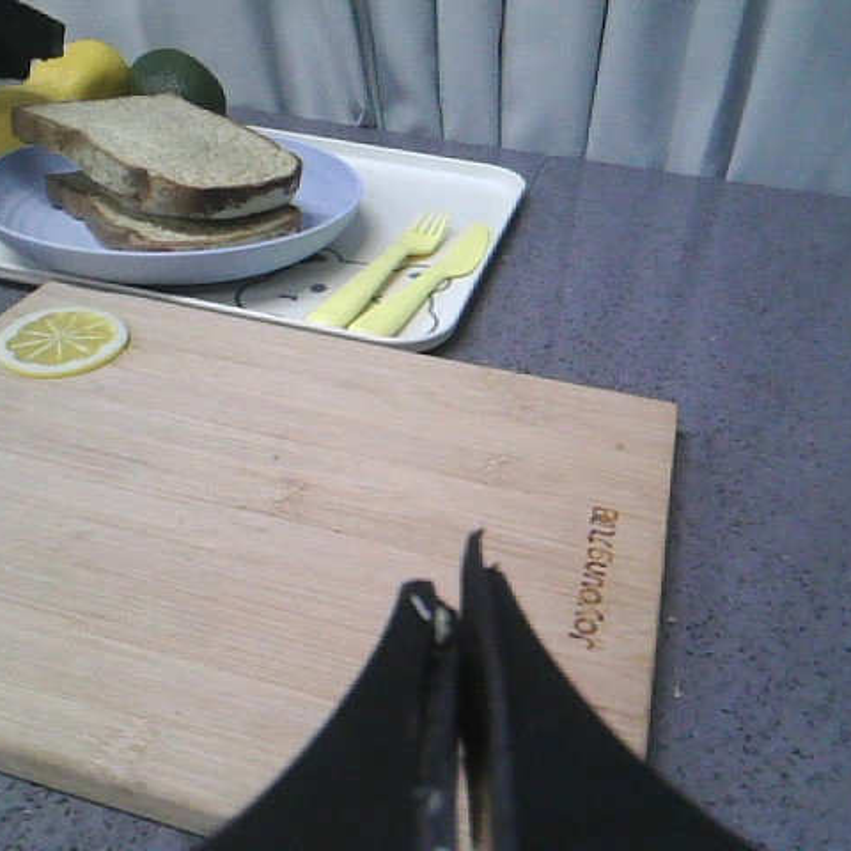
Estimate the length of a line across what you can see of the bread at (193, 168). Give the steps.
Physical size ≈ 14.7 cm
Opposite edges: (46, 103), (276, 205)
Apparent size = √((276 - 46)² + (205 - 103)²) = 252 px
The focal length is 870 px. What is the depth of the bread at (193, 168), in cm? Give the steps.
Distance = focal length × physical size / apparent size = 870 × 14.7 / 252 = 50.8 cm
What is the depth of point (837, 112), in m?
0.660
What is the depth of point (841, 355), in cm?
49.0
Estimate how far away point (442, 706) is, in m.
0.084
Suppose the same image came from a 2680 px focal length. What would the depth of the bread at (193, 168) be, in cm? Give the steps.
Distance = focal length × physical size / apparent size = 2680 × 14.7 / 252 = 156.3 cm
